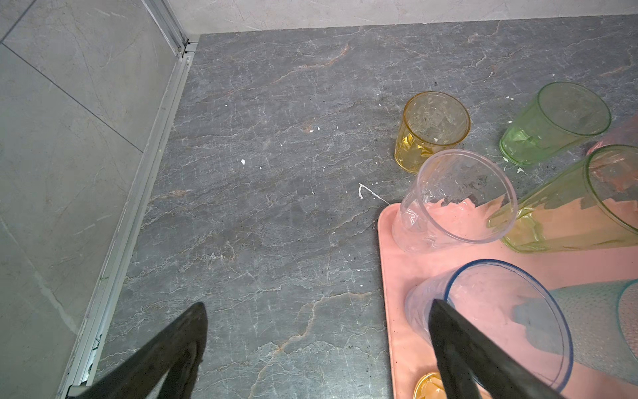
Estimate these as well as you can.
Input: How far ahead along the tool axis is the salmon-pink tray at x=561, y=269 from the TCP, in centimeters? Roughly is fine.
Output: 15
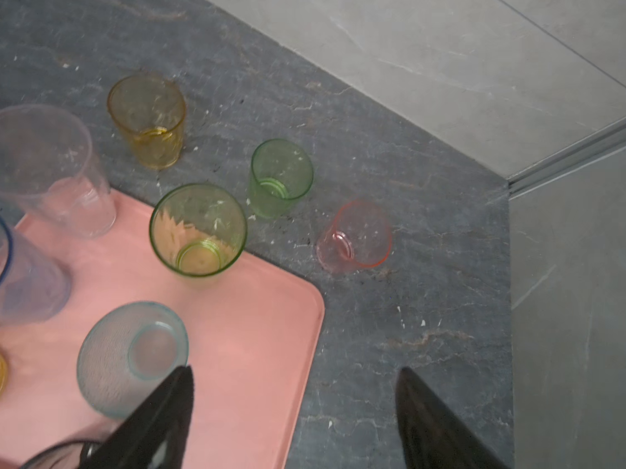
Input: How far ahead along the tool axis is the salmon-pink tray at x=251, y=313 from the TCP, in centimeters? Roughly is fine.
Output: 22
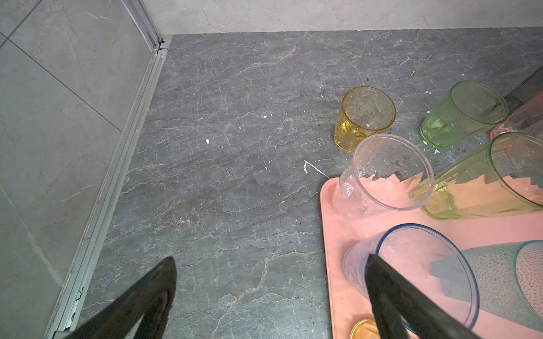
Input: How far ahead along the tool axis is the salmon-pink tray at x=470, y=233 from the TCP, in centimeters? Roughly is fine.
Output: 16
